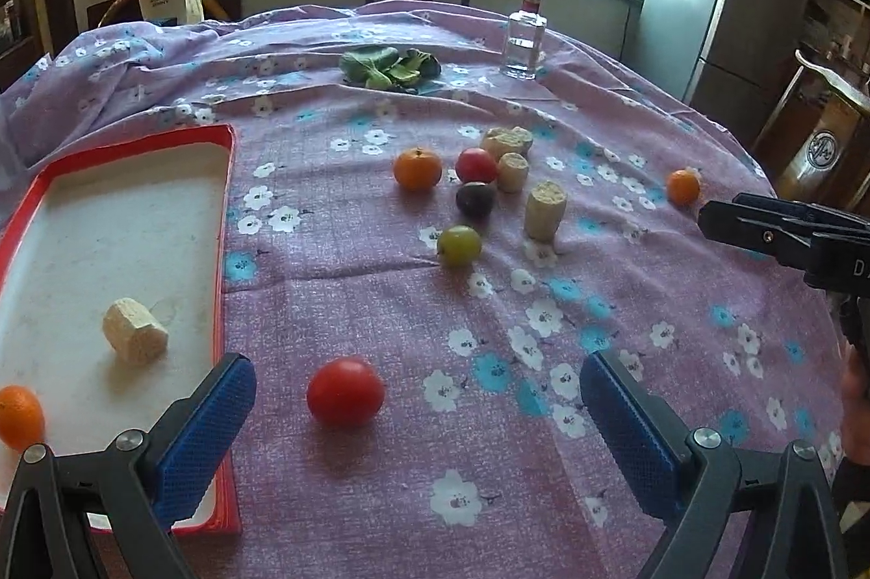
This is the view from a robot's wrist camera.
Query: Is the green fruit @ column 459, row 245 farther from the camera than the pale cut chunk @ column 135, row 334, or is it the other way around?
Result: The green fruit
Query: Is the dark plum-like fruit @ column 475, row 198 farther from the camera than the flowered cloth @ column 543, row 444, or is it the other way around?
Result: The dark plum-like fruit
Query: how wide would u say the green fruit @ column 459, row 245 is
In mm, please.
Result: ~27 mm
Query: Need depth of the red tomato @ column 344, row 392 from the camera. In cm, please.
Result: ~16.1 cm
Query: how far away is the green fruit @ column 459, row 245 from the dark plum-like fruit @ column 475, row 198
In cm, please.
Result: ~5.3 cm
